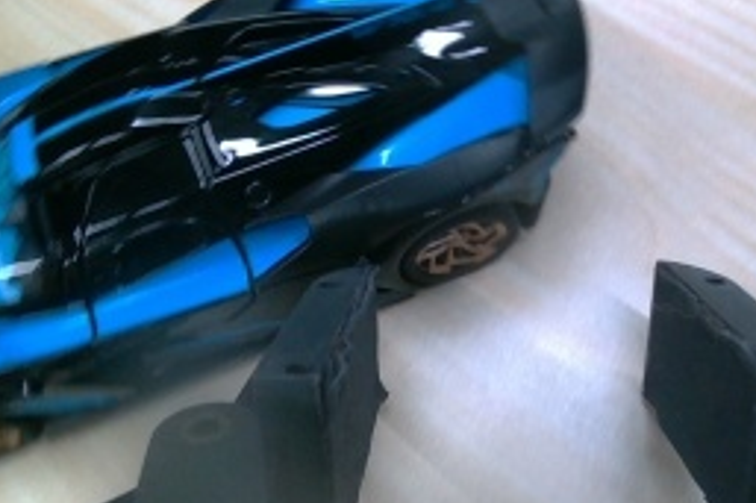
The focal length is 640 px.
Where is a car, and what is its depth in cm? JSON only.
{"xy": [101, 207], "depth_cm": 9.8}
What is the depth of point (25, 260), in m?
0.099
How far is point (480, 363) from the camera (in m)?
0.113
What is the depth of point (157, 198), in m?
0.098
